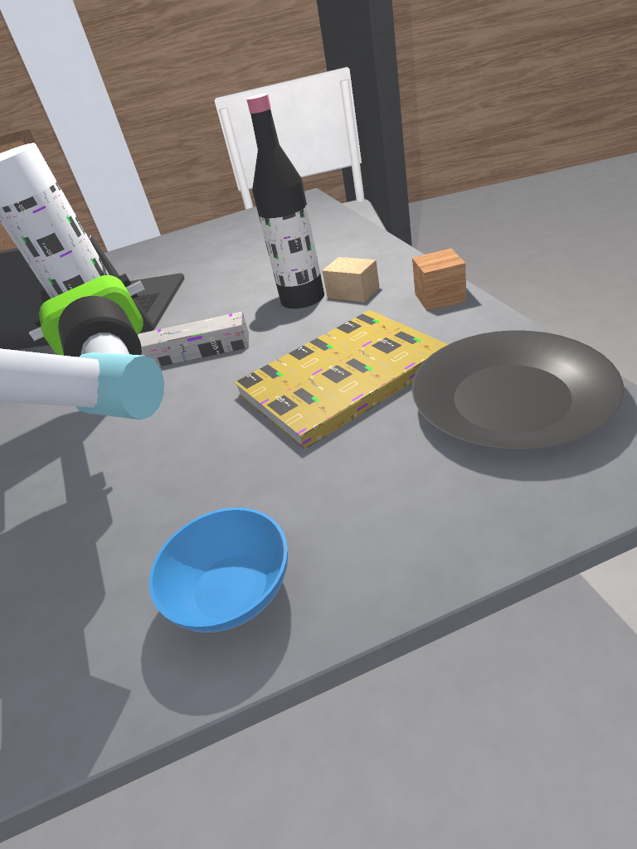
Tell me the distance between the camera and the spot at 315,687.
About 16.5 inches from the camera.
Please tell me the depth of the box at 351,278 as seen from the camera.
About 33.4 inches from the camera.
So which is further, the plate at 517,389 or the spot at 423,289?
The spot at 423,289, I'd say.
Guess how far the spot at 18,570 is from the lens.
Maybe 21.8 inches.
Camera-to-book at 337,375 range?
Maybe 26.8 inches.
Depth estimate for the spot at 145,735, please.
15.8 inches or so.
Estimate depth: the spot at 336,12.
About 80.6 inches from the camera.
